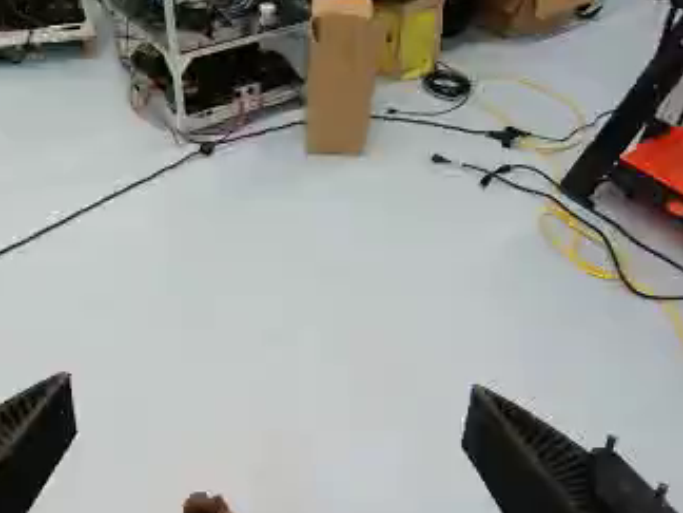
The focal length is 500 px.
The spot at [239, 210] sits 148 cm from the camera.
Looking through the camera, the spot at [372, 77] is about 159 cm away.
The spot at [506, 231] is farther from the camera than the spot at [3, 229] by 25 cm.
